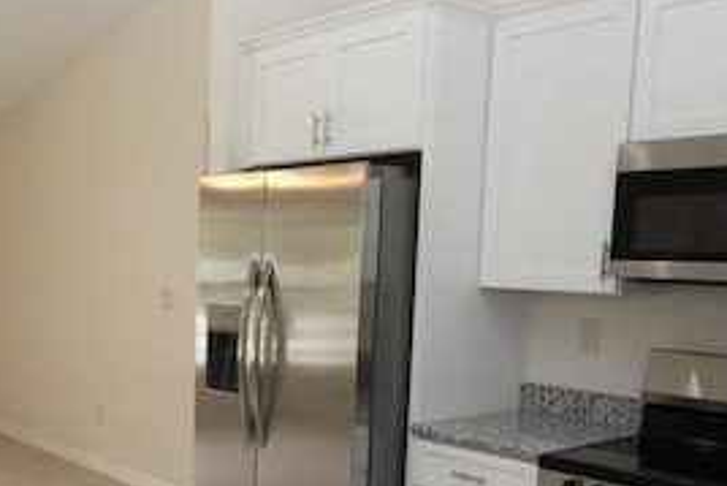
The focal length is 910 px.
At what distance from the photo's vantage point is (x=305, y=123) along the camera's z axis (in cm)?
346

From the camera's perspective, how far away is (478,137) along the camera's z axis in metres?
3.22

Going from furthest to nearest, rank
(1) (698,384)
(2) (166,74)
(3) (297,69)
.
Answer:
(2) (166,74), (3) (297,69), (1) (698,384)

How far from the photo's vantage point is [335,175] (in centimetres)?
304

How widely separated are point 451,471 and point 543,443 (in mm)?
314

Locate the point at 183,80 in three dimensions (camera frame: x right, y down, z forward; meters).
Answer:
(-0.99, -0.87, 5.01)

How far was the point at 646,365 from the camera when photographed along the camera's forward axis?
3.06 m

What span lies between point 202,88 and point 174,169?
481 millimetres

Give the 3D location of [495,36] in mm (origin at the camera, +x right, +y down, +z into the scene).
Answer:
(415, -662, 3229)

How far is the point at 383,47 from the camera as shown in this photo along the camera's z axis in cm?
321

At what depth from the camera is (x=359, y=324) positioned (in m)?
2.96

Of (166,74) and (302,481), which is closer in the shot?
(302,481)

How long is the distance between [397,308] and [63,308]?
3678mm

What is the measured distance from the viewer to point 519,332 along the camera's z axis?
3436 mm

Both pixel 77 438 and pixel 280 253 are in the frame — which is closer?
pixel 280 253

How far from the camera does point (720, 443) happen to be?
284 centimetres

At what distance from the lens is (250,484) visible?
3308mm

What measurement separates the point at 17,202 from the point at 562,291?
4.73 meters

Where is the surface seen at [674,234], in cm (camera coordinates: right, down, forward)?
(86, -1, 273)

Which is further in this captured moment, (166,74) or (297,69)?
(166,74)

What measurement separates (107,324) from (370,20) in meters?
3.12

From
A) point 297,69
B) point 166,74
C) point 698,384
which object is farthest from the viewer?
point 166,74

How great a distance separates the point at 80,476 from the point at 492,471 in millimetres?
3595
